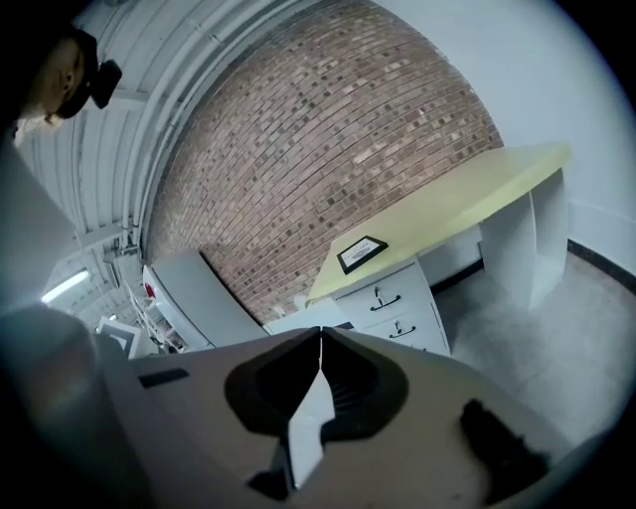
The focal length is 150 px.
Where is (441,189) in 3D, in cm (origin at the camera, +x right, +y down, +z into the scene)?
(54.6, -29.8, 54.3)

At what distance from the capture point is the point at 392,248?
0.41 meters

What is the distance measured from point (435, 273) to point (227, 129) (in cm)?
190.9

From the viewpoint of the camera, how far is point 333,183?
898mm

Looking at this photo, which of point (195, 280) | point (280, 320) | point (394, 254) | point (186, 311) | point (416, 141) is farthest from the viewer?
point (280, 320)

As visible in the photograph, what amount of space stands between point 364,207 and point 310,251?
48.9 cm

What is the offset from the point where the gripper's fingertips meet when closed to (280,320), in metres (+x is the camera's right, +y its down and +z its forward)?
(-0.427, 0.652, 1.405)

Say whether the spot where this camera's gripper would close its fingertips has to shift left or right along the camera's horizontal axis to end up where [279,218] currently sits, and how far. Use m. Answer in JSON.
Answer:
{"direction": "left", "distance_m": 0.298}

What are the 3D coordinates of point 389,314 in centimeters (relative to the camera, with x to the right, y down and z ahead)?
(25.8, 22.7, 52.3)

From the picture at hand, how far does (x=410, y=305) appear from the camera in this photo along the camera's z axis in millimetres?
490

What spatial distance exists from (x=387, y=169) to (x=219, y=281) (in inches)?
70.60

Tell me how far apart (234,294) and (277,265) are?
30.46 inches

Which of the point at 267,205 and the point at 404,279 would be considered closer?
the point at 404,279

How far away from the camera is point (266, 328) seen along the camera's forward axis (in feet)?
5.17

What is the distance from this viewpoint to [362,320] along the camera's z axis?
1.834ft

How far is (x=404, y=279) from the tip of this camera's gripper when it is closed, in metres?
0.45

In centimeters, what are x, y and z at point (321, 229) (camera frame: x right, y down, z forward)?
(0.2, -17.9, 103.2)

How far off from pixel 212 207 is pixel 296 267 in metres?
0.96

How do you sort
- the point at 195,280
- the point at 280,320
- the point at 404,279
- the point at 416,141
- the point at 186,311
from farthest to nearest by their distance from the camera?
the point at 280,320 > the point at 195,280 > the point at 186,311 > the point at 416,141 > the point at 404,279

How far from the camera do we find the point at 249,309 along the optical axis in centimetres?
156.6

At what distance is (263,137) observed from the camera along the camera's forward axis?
861 millimetres

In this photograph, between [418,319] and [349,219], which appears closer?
[418,319]

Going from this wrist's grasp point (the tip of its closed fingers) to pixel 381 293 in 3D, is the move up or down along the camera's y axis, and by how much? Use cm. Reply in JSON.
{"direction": "down", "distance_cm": 8.2}

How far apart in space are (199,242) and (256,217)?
2.856ft

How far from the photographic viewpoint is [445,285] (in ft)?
2.99

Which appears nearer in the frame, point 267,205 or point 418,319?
point 418,319

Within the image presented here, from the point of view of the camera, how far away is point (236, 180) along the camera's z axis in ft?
3.36
